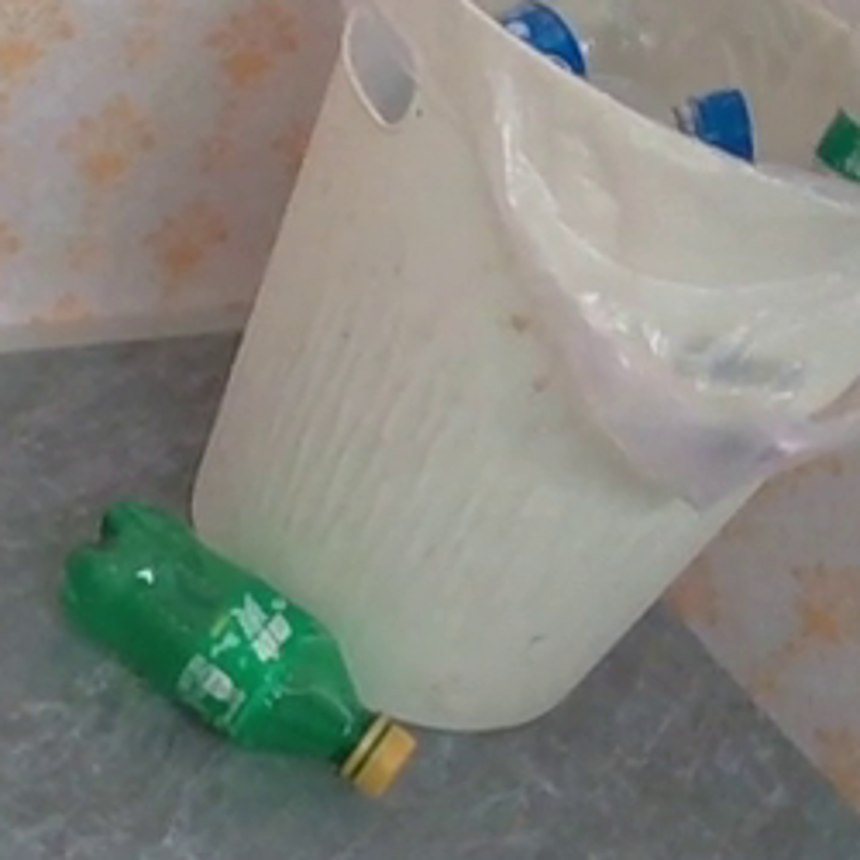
Give me the longest visible dimension of the green bottle seen at (245, 658). I need it in cm. Leave out the unit.
Answer: 15.6
Which is the more faraway one, the cream-white bin or the green bottle seen at (245, 658)?
Answer: green bottle
Give your best guess for how wide the green bottle seen at (245, 658) is. I need it in cm. Leave out the unit.
Answer: 6.0
